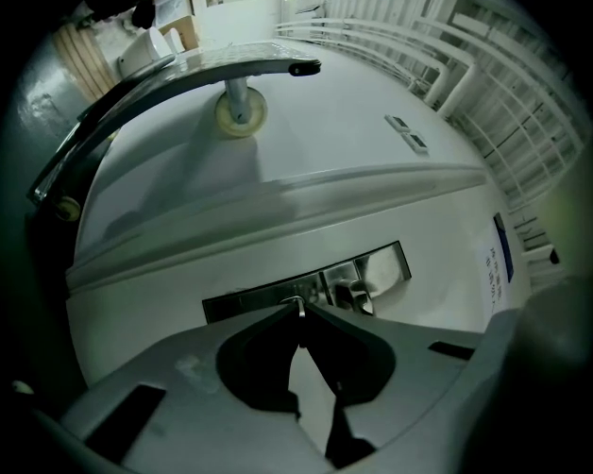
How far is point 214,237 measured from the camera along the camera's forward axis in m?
0.216

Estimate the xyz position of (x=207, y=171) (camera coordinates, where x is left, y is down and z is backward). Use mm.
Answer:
(203, -149, -276)

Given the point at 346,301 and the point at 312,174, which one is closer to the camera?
the point at 346,301

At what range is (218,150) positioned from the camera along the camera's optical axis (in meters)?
0.297

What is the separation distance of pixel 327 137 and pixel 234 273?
37.9 cm

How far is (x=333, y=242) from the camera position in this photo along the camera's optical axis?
210 mm

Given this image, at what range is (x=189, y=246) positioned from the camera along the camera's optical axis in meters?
0.210

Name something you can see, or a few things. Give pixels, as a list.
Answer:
- key [300, 305]

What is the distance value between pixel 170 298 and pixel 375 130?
0.656 meters

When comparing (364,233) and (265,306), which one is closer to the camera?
(265,306)

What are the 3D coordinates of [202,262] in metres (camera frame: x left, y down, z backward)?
(0.146, 0.041, -0.197)

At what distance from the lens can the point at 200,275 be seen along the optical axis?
19.1 cm

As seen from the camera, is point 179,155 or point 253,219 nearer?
point 253,219

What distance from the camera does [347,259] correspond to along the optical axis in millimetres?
202

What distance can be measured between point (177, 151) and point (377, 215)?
528 millimetres

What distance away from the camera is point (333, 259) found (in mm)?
202

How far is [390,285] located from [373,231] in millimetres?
89

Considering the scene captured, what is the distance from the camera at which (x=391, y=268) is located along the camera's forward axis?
0.641 ft
